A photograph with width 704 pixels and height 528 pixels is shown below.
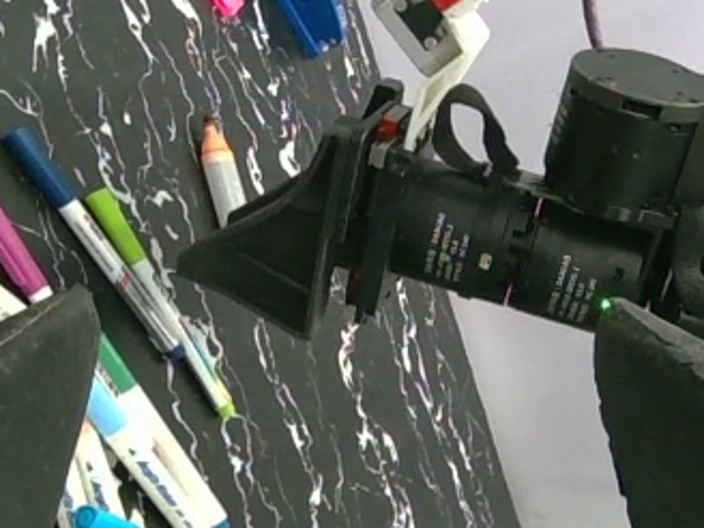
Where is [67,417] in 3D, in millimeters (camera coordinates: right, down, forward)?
(-46, 25, 139)

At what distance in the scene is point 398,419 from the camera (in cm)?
66.1

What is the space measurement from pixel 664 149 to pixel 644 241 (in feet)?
0.147

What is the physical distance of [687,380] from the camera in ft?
0.354

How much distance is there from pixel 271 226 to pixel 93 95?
0.467 feet

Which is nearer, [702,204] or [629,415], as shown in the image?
[629,415]

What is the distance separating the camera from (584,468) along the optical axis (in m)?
0.843

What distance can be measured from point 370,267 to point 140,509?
6.17 inches

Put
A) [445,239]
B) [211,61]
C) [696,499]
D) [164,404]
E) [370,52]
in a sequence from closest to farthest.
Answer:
1. [696,499]
2. [445,239]
3. [164,404]
4. [211,61]
5. [370,52]

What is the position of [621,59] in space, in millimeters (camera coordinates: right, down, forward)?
(111, -85, 343)

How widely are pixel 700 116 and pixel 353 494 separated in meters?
0.354

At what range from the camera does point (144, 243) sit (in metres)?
0.449

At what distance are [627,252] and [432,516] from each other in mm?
377

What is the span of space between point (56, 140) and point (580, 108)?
0.818ft

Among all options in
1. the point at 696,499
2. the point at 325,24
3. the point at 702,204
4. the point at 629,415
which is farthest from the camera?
the point at 325,24

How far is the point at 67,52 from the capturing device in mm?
433

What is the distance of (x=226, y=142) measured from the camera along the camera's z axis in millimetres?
547

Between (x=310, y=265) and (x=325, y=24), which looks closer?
(x=310, y=265)

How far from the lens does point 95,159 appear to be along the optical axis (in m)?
0.433

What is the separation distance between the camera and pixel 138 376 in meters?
0.419

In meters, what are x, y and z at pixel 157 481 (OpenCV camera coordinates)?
(-0.089, 0.099, 0.391)

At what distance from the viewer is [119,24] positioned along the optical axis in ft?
1.572
